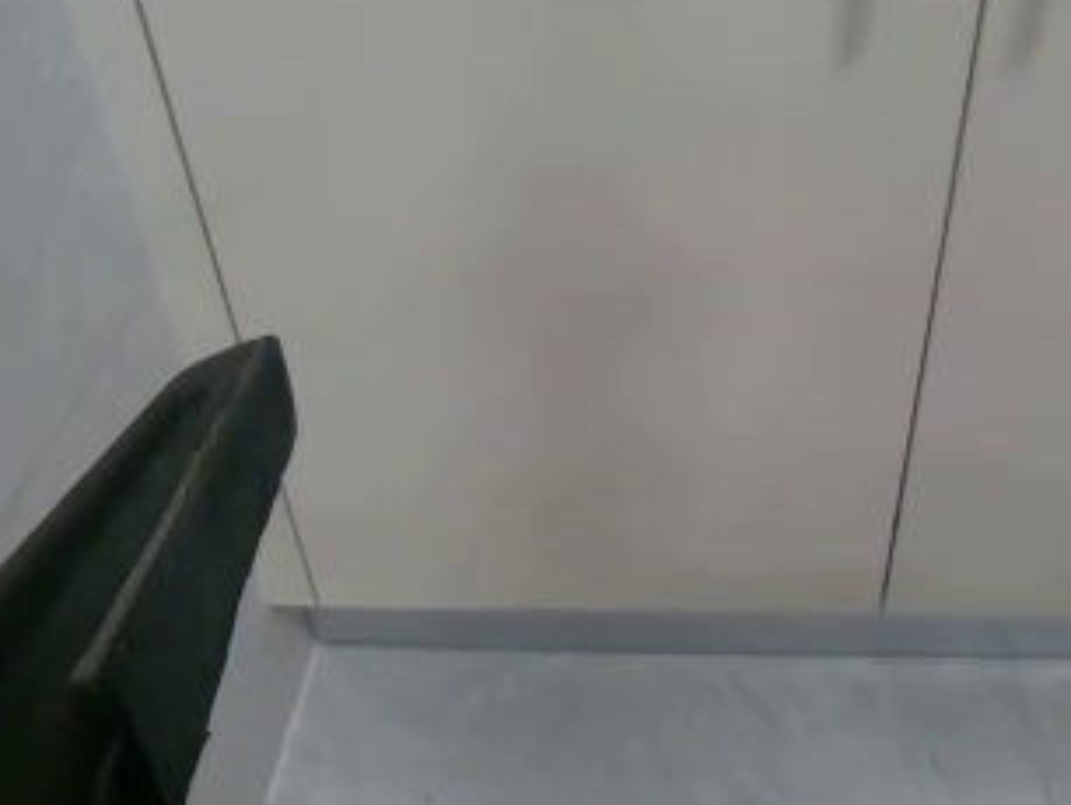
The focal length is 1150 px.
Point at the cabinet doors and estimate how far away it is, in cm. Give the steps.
Location: (575, 166)
Edge pixels: (208, 194), (943, 194)
Apparent span = 943 - 208 = 735 px
True span ~ 38.8 cm
Depth = focal length * true span / apparent span = 1150 * 38.8 / 735 = 60.7 cm
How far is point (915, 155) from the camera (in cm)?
59.2
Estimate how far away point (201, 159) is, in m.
0.58
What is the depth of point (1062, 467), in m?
0.74
